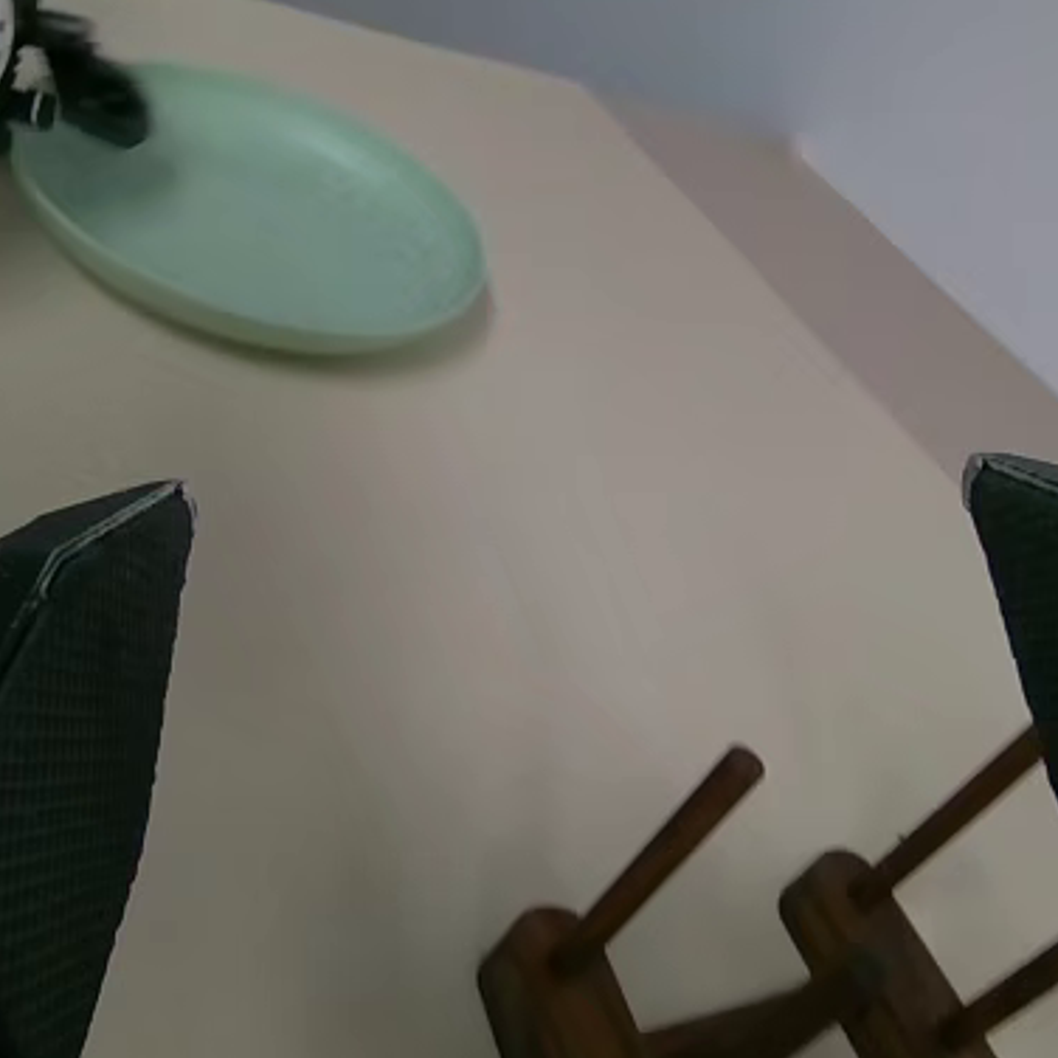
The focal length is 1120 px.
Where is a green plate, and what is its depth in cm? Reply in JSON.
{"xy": [271, 223], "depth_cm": 47.1}
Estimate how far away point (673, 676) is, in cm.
35.4
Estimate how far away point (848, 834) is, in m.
0.328
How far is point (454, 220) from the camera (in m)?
0.526
